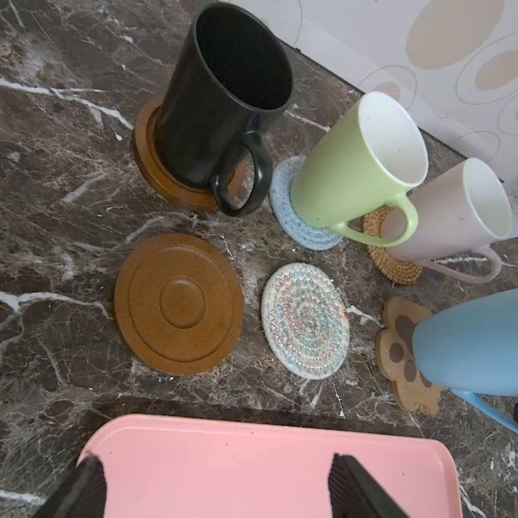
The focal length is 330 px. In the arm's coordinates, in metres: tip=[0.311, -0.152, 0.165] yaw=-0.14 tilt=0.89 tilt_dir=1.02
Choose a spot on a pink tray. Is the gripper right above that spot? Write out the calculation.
Pink tray: pixel (219, 507)
Where the gripper would land: (118, 437)
Offset right in the image ≈ 0.078 m
Offset up in the image ≈ -0.048 m
Image right, in the arm's axes = (cos(yaw), sin(yaw)) = (cos(-0.14), sin(-0.14)) = (0.990, -0.140)
Image up, in the arm's axes = (-sin(yaw), cos(yaw)) = (0.140, 0.990)
Move = offset right × image right + offset up × image up = 0.078 × (0.990, -0.140) + (-0.048) × (0.140, 0.990) = (0.070, -0.058) m
Target = tip + move = (0.311, -0.152) + (0.070, -0.058) = (0.381, -0.210) m
Distance to move = √(0.070² + (-0.058)²) = 0.091 m
Lined up (within 0.02 m)? 0.091 ≥ 0.02, so no
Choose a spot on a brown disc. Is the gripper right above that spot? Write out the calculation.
Brown disc: pixel (177, 290)
Where the gripper would land: (118, 437)
Offset right in the image ≈ 0.036 m
Offset up in the image ≈ 0.103 m
Image right, in the arm's axes = (cos(yaw), sin(yaw)) = (cos(-0.14), sin(-0.14)) = (0.990, -0.140)
Image up, in the arm's axes = (-sin(yaw), cos(yaw)) = (0.140, 0.990)
Move = offset right × image right + offset up × image up = 0.036 × (0.990, -0.140) + 0.103 × (0.140, 0.990) = (0.050, 0.097) m
Target = tip + move = (0.311, -0.152) + (0.050, 0.097) = (0.361, -0.055) m
Distance to move = √(0.050² + 0.097²) = 0.109 m
Lined up (within 0.02 m)? 0.109 ≥ 0.02, so no
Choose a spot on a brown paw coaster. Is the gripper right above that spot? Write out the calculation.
Brown paw coaster: pixel (417, 393)
Where the gripper would land: (118, 437)
Offset right in the image ≈ 0.319 m
Offset up in the image ≈ 0.032 m
Image right, in the arm's axes = (cos(yaw), sin(yaw)) = (cos(-0.14), sin(-0.14)) = (0.990, -0.140)
Image up, in the arm's axes = (-sin(yaw), cos(yaw)) = (0.140, 0.990)
Move = offset right × image right + offset up × image up = 0.319 × (0.990, -0.140) + 0.032 × (0.140, 0.990) = (0.320, -0.013) m
Target = tip + move = (0.311, -0.152) + (0.320, -0.013) = (0.631, -0.165) m
Distance to move = √(0.320² + (-0.013)²) = 0.320 m
Lined up (within 0.02 m)? 0.320 ≥ 0.02, so no
